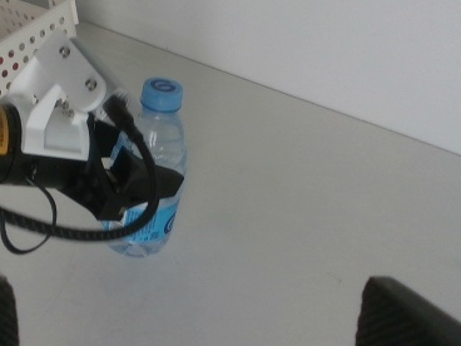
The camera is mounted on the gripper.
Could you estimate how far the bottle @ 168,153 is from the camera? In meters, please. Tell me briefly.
About 0.444 m from the camera.
